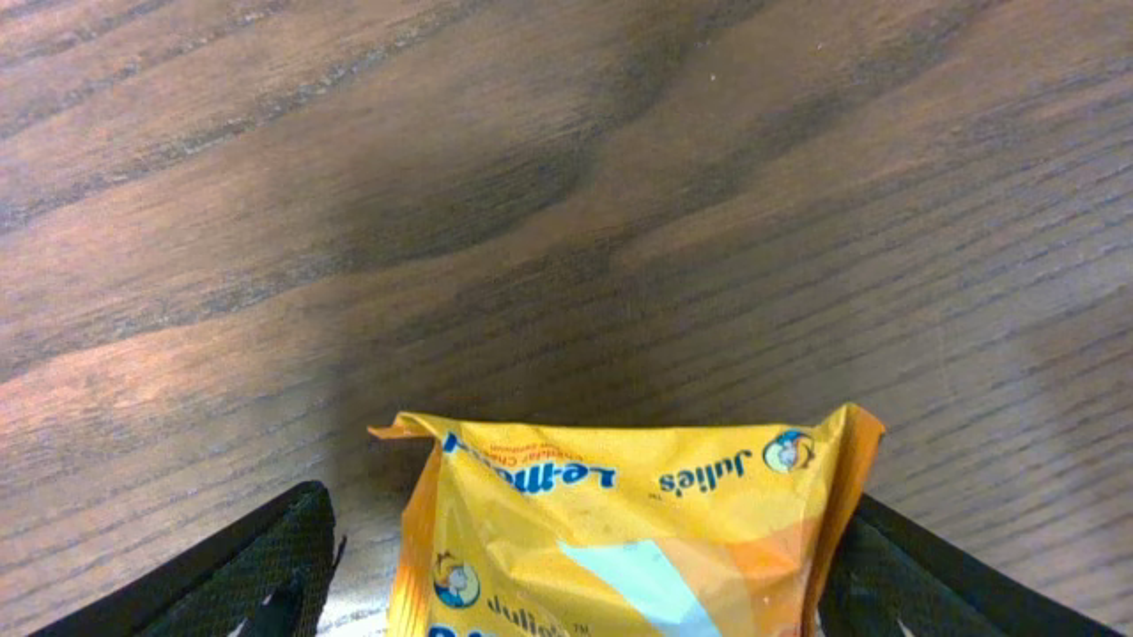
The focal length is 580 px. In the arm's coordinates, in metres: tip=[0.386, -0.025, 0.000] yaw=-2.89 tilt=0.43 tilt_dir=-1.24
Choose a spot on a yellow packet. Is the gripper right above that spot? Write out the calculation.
Yellow packet: pixel (588, 531)
Where the gripper would land: (560, 526)
Error right in the image: about 0.004 m
Error up in the image: about 0.005 m
Image right, in the arm's axes = (cos(yaw), sin(yaw)) = (cos(-2.89), sin(-2.89)) = (-0.969, -0.249)
Image up, in the arm's axes = (-sin(yaw), cos(yaw)) = (0.249, -0.969)
Move = error right * image right + error up * image up = 0.004 * (-0.969, -0.249) + 0.005 * (0.249, -0.969) = (-0.003, -0.006) m
New position = tip + move = (0.386, -0.025) + (-0.003, -0.006) = (0.383, -0.031) m
Distance to move = sqrt((-0.003)^2 + (-0.006)^2) = 0.007 m
Lined up (within 0.02 m)? 0.007 < 0.02, so yes
